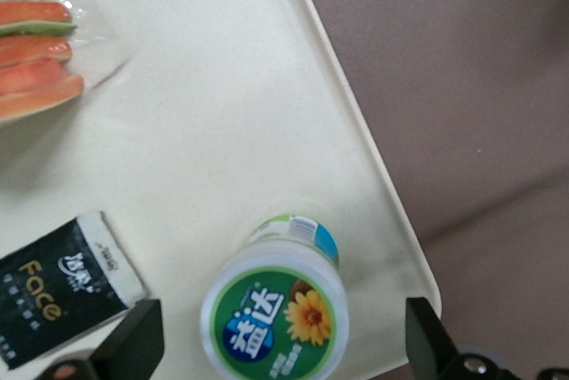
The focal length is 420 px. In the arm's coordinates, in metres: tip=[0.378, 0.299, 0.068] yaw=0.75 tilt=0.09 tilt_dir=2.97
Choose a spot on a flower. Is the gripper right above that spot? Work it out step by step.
Flower: pixel (310, 317)
Going straight down, the gripper lands at: (287, 302)
Offset right in the image ≈ 0.009 m
Offset up in the image ≈ -0.002 m
Image right, in the arm's axes = (cos(yaw), sin(yaw)) = (cos(0.75), sin(0.75)) = (0.732, 0.682)
Image up, in the arm's axes = (-sin(yaw), cos(yaw)) = (-0.682, 0.732)
Move = offset right × image right + offset up × image up = 0.009 × (0.732, 0.682) + (-0.002) × (-0.682, 0.732) = (0.008, 0.005) m
New position = tip + move = (0.378, 0.299) + (0.008, 0.005) = (0.386, 0.304) m
Length of the move = √(0.008² + 0.005²) = 0.009 m
Lined up (within 0.02 m)? 0.009 < 0.02, so yes
